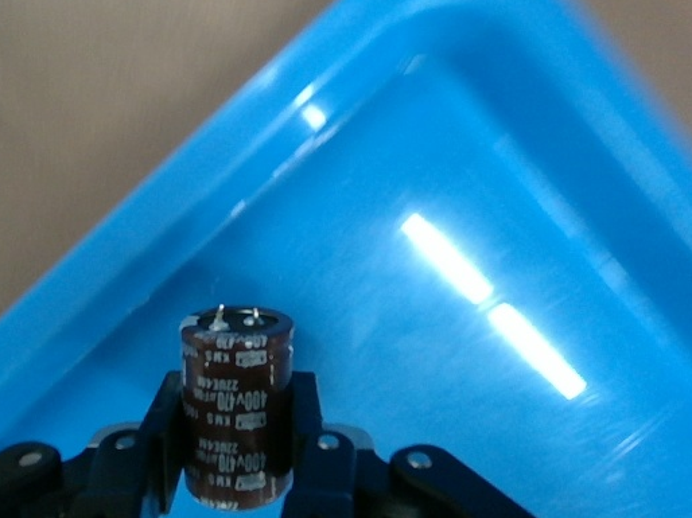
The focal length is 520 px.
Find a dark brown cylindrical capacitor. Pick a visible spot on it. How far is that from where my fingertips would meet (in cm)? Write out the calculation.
Where the fingertips would meet: at (239, 420), depth: about 16.4 cm
Dark brown cylindrical capacitor: at (236, 349), depth: about 12.3 cm
Ahead = object depth - fingertip depth = 12.3 - 16.4 = -4.1 cm
Right of the fingertips: about 0.2 cm
Down from the fingertips: about -3.3 cm
Distance = sqrt(ahead^2 + right^2 + down^2) = sqrt((-4.1)^2 + 0.2^2 + (-3.3)^2) = 5.3 cm
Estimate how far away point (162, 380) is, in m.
0.170
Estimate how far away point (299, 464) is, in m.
0.112
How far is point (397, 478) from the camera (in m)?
0.107
